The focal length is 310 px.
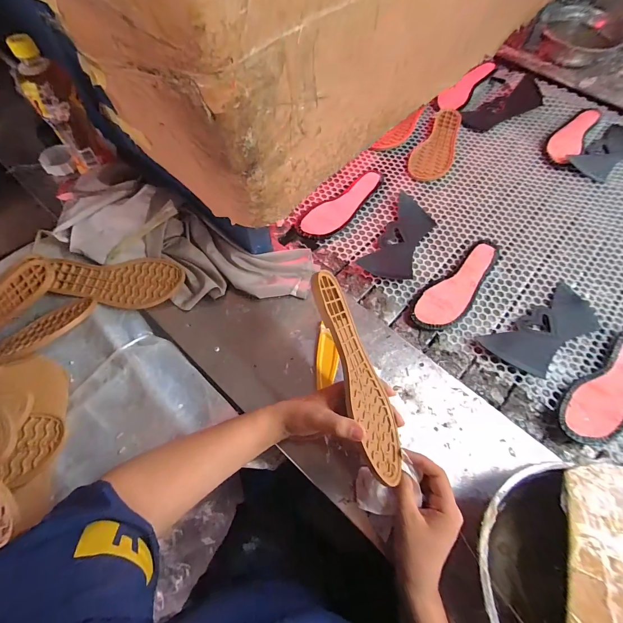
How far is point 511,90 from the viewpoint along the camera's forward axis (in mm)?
771

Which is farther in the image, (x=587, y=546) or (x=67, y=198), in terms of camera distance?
(x=67, y=198)

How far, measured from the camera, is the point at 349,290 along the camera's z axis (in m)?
0.543

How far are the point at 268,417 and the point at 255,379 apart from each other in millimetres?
92

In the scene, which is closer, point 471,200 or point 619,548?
point 619,548

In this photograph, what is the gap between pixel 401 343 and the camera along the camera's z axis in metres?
0.471

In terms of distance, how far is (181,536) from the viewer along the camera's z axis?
1.954 feet

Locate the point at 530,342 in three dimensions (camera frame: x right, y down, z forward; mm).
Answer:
(347, 49, 499)

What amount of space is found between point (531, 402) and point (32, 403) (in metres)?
0.672

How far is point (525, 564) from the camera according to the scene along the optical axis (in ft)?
1.120

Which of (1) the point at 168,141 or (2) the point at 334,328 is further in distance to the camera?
(1) the point at 168,141

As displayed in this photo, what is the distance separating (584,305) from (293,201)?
51.2 cm

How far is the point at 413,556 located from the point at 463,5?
687 mm

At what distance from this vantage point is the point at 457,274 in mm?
551

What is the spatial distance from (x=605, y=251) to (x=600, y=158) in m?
0.251

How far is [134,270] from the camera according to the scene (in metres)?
0.507

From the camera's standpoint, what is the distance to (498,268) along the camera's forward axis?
1.858 ft

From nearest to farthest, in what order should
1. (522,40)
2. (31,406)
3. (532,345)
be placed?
1. (31,406)
2. (532,345)
3. (522,40)

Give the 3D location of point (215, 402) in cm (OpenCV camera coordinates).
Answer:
(-13.2, 12.4, 43.1)

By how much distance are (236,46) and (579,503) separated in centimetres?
54.3

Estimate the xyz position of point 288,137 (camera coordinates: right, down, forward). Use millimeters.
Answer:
(-26, -202, 366)

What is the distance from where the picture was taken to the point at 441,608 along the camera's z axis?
12.13 inches

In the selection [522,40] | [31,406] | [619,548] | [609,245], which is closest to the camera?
[619,548]
